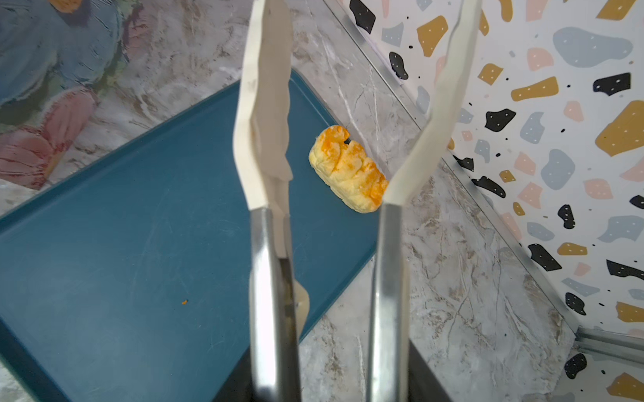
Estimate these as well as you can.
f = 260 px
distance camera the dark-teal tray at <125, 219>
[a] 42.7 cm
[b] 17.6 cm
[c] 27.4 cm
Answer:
c
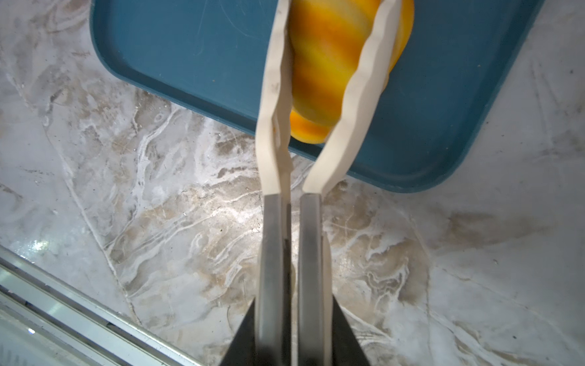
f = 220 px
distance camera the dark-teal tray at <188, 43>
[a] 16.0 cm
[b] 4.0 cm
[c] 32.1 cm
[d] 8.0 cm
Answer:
a
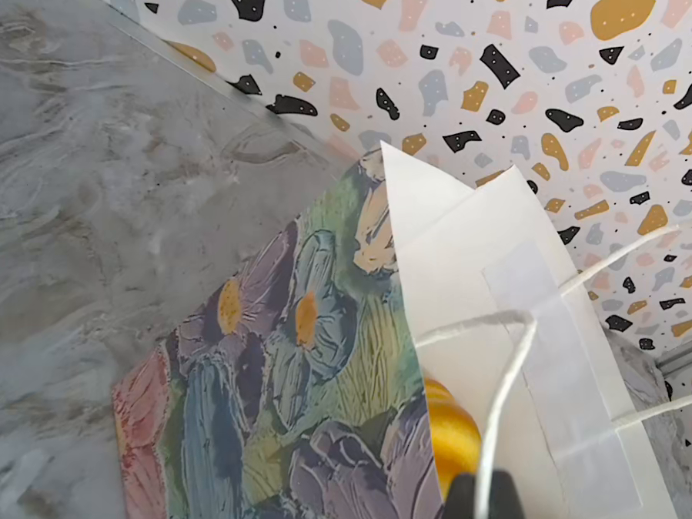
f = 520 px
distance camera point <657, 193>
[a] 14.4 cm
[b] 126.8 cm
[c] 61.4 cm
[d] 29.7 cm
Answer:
c
